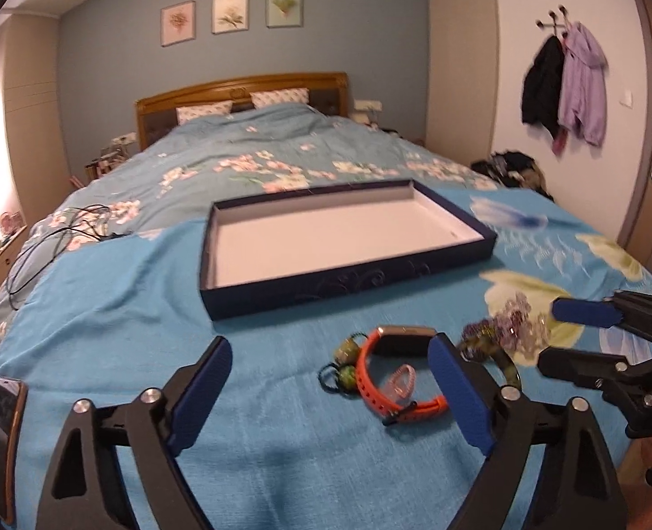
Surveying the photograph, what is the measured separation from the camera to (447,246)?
0.236 metres

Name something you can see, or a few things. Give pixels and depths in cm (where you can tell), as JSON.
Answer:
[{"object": "phone", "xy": [2, 422]}, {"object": "orange watch", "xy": [372, 378]}, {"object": "bed cover", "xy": [148, 310], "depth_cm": 20.7}, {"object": "small pink ring", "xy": [401, 380]}, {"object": "box", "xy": [349, 283], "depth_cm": 22.5}]

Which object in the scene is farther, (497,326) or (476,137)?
(476,137)

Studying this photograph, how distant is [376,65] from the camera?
1956mm

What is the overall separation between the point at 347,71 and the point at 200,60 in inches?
49.21

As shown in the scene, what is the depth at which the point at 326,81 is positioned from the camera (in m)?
1.907

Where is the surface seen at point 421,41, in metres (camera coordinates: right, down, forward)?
(0.896, -2.109, 1.853)

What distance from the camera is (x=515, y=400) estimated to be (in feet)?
0.196

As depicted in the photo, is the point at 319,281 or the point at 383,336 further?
the point at 319,281

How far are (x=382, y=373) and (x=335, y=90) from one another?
233.3 centimetres

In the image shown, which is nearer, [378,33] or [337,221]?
[337,221]

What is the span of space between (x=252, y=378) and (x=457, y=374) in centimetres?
12.9

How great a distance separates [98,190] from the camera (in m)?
0.823

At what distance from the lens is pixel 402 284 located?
0.242m

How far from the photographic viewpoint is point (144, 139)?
1.751 m

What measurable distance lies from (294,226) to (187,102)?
6.977 ft

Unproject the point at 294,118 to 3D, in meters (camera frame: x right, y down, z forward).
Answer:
(-0.212, -0.978, 1.663)

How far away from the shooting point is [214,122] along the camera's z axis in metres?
1.620
